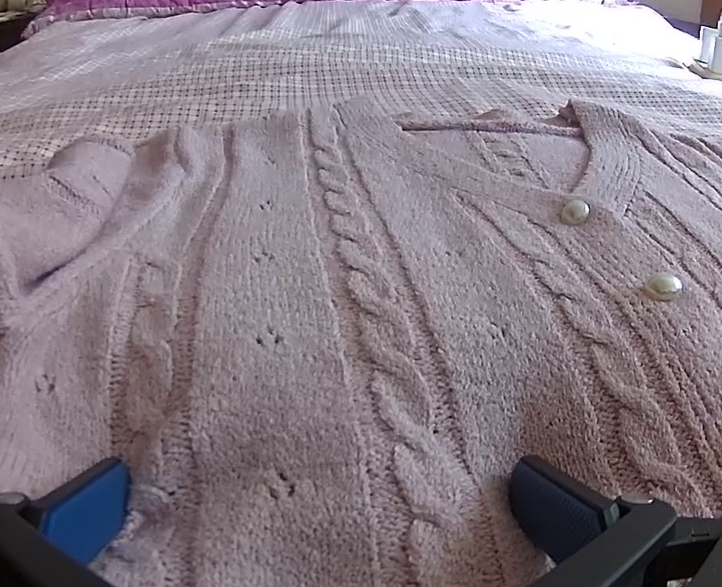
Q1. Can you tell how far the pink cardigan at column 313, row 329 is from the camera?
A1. 18.0 cm

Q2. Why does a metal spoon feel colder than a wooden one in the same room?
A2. Metal conducts heat away from your hand faster than wood does.

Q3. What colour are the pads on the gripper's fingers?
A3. The gripper's pads are blue.

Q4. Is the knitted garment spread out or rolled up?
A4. Spread out

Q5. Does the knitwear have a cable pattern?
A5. Yes, it does

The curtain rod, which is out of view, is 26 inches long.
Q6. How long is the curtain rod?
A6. 26 inches

